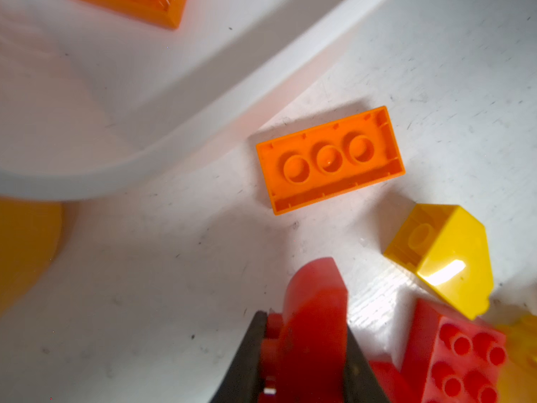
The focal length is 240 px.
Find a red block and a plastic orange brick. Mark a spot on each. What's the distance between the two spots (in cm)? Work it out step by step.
Red block: pixel (456, 353), depth ~ 10.3 cm
Plastic orange brick: pixel (342, 156), depth ~ 11.4 cm
Offset across the image ~ 9.3 cm
Depth offset = 11.4 - 10.3 = 1.1 cm
Straight-line distance = sqrt(offset across the image**2 + depth offset**2) = sqrt(9.3**2 + 1.1**2) = 9.4 cm
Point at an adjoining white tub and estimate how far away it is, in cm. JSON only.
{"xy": [95, 96], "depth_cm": 11.6}
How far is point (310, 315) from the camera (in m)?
0.065
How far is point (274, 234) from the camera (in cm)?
12.2
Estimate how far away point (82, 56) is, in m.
0.116
